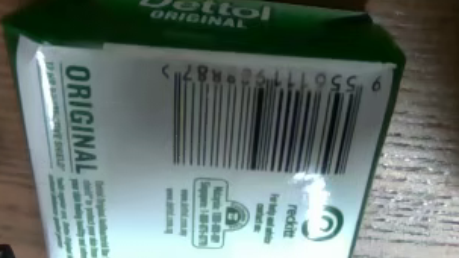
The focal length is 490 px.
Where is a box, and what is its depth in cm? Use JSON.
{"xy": [206, 102], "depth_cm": 6.7}
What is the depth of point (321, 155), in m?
0.071
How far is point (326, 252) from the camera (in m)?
0.080
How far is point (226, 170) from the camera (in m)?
0.072
